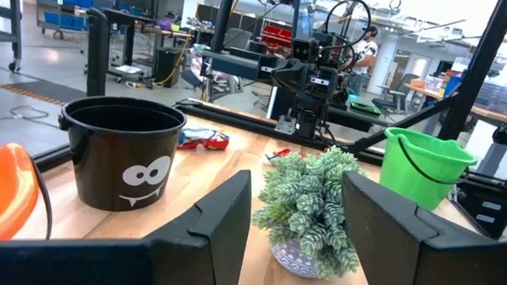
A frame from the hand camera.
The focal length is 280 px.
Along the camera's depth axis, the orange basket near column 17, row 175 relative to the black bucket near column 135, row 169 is closer.
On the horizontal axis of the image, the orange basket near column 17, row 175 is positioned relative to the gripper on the left.
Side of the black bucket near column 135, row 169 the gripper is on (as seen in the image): right
